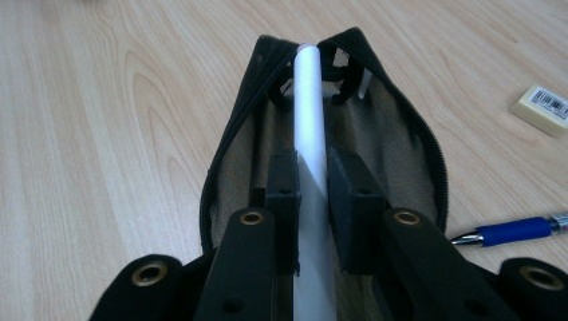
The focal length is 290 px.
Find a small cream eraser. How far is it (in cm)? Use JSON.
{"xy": [544, 107], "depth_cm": 19.3}
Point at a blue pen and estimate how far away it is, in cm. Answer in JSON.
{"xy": [515, 229], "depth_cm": 16.4}
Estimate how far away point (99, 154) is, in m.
0.210
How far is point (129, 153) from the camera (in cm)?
20.9
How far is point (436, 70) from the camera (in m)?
0.226
